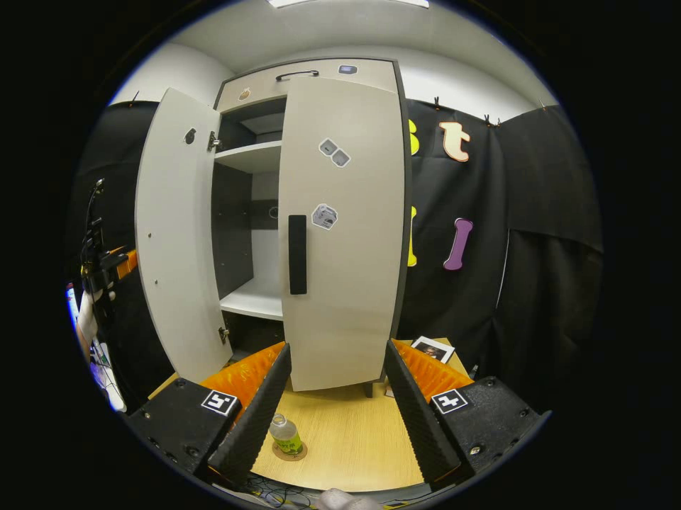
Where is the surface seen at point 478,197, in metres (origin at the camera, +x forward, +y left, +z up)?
(0.930, -0.748, 0.370)

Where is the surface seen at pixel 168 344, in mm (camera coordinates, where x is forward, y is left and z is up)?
(325, 404, -227)

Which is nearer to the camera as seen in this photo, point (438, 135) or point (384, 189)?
point (384, 189)

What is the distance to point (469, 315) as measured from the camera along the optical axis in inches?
42.22

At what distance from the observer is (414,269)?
102.8cm

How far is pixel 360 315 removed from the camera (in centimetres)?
43.8

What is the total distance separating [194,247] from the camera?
1.476 feet

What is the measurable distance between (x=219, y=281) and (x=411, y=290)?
88.5cm

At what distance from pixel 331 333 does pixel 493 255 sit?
1.081m

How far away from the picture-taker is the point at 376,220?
0.414 meters

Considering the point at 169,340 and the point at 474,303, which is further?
the point at 474,303

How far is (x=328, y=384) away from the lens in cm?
44.8

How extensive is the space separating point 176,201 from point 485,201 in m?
1.320

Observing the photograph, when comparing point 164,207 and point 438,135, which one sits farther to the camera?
point 438,135

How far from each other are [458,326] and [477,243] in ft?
1.906

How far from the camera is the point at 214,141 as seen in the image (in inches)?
16.62

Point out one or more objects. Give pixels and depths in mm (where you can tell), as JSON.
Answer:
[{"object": "cabinet shelves", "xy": [250, 301], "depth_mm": 603}, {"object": "wooden table", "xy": [346, 440]}, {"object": "photo card", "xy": [433, 348], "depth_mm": 644}, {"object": "round coaster", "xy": [291, 454]}]

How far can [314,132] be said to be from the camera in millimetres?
346
